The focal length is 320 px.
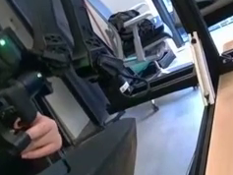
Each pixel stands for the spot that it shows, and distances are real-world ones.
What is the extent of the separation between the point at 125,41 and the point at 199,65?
6.636 ft

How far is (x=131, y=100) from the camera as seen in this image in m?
0.74

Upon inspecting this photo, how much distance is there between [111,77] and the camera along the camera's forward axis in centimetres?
74.5

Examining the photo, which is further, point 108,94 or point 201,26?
point 108,94

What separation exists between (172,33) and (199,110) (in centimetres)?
222.2

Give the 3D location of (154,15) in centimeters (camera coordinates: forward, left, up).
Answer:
(264.0, -32.5, 60.8)

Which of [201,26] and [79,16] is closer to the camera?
[201,26]

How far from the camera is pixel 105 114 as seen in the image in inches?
118.62

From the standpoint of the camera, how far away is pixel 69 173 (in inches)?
2.79

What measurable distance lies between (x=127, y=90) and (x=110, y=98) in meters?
0.04

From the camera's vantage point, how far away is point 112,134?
0.304 feet

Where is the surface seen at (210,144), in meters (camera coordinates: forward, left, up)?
(0.459, -0.140, -0.085)

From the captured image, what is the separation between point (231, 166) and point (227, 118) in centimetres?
11.5

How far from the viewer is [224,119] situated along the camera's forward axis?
49.4 cm

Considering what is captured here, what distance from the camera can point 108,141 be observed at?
87 millimetres

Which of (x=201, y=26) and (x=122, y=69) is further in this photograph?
(x=122, y=69)

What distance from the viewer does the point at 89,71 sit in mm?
732
